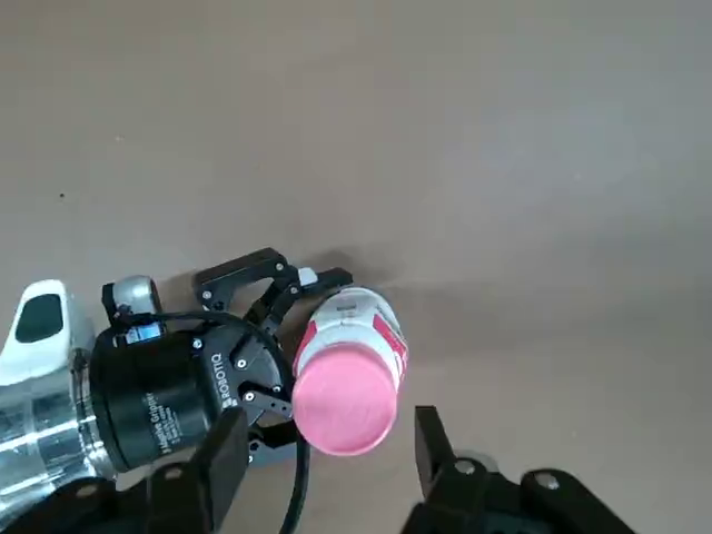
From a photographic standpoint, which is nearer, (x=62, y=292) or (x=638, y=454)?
(x=62, y=292)

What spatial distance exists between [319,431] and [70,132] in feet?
1.172

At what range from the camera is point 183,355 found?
258 mm

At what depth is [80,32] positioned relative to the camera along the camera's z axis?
36.2 centimetres

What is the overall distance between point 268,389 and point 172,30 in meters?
0.305

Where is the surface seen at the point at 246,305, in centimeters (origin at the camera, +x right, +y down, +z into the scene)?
(-9.3, 3.0, 35.9)

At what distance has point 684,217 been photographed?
340 mm

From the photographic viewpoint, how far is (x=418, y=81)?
34.7 centimetres

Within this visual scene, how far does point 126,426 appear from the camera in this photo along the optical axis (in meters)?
0.235

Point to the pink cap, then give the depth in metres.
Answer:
(346,402), 0.159 metres

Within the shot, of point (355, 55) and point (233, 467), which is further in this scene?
point (355, 55)

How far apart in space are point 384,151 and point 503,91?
10.6cm

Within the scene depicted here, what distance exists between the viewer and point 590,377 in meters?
0.347

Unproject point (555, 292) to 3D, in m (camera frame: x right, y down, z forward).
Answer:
(0.160, 0.019, 0.346)

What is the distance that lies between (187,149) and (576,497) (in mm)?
361

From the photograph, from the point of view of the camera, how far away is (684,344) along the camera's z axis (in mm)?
342

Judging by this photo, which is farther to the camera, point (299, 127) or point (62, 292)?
point (299, 127)

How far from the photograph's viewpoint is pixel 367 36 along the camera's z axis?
0.349 m
